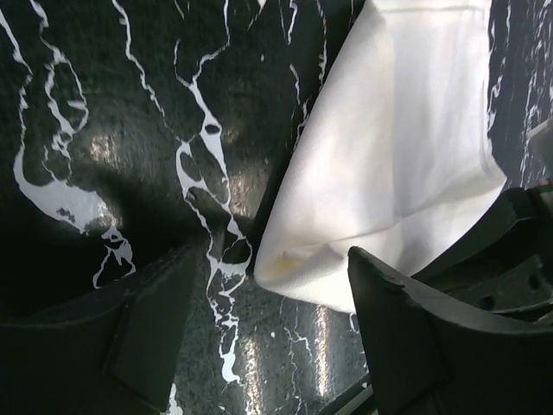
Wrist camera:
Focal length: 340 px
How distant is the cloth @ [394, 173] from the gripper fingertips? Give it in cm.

approx. 13.6 cm

